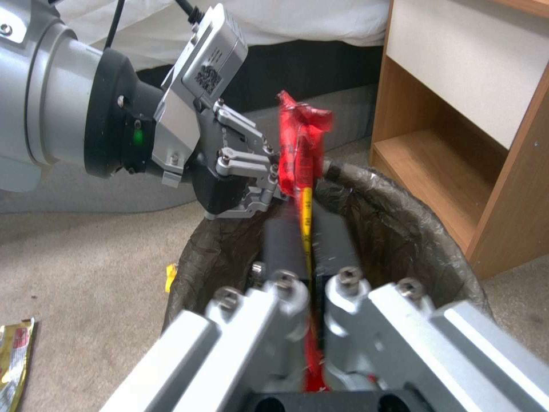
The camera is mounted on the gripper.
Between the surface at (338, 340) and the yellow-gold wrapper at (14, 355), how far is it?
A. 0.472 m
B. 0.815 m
B. 0.815 m
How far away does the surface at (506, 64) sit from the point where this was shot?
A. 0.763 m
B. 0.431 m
B. 0.431 m
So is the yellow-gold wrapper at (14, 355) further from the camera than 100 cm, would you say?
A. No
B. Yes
A. No
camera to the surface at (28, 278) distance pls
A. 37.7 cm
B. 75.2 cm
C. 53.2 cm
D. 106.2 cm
B. 75.2 cm
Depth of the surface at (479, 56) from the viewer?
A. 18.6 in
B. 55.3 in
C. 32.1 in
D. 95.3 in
A. 18.6 in
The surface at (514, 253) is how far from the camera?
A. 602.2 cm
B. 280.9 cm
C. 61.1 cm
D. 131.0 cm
C. 61.1 cm
